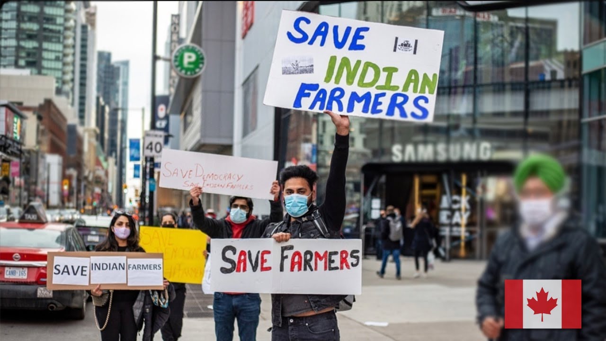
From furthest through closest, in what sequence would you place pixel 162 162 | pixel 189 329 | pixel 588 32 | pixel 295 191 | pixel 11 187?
pixel 11 187, pixel 588 32, pixel 189 329, pixel 162 162, pixel 295 191

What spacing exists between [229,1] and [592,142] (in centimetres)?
2470

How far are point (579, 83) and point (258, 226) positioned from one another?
743 inches

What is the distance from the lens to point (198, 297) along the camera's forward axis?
16.2 m

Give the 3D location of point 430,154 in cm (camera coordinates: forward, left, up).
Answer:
(2883, -470, 58)

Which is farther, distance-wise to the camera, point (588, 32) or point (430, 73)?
point (588, 32)

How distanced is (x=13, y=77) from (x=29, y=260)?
12.3 metres

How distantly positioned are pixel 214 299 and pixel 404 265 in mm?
19105

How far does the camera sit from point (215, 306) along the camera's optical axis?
7.05 m

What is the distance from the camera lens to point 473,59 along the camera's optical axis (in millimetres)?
25469

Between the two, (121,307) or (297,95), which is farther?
(121,307)

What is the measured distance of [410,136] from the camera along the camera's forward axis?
89.6 ft

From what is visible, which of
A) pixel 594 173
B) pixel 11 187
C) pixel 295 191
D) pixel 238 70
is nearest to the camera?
pixel 295 191

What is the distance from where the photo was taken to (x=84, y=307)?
12961 mm

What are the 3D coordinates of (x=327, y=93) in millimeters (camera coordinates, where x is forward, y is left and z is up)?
(5441, -173, 535)

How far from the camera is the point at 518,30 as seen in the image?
978 inches

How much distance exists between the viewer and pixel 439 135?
2681cm

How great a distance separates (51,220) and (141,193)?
6.51m

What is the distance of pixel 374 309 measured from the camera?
45.1 feet

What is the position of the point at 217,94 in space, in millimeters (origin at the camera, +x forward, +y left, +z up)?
(42250, 4639, 4128)

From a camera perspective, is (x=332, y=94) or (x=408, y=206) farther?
(x=408, y=206)

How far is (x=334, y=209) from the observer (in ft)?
15.9

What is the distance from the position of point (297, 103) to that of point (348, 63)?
17.9 inches
